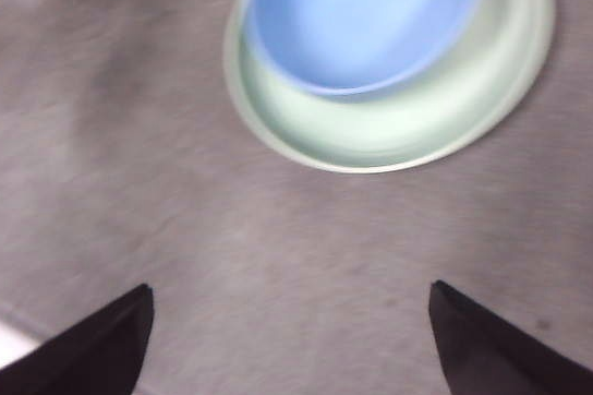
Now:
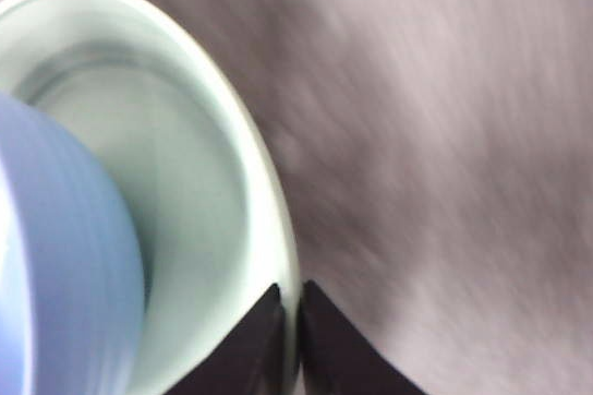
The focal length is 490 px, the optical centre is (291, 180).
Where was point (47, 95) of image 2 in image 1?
out of view
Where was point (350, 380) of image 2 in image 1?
on the gripper
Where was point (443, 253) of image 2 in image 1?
[565, 40]
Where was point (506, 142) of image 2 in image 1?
out of view
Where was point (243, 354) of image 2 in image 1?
on the gripper
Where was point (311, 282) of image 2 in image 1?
on the gripper
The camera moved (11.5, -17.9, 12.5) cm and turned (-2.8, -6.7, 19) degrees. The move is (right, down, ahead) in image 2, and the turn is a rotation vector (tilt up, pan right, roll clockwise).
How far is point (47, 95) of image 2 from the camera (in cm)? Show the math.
Same point in image 1: out of view, so can't triangulate
Estimated depth ≈ 20.5 cm
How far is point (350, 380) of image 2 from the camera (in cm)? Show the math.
Same point in image 1: it moves with the camera, so can't triangulate
Estimated depth ≈ 7.8 cm
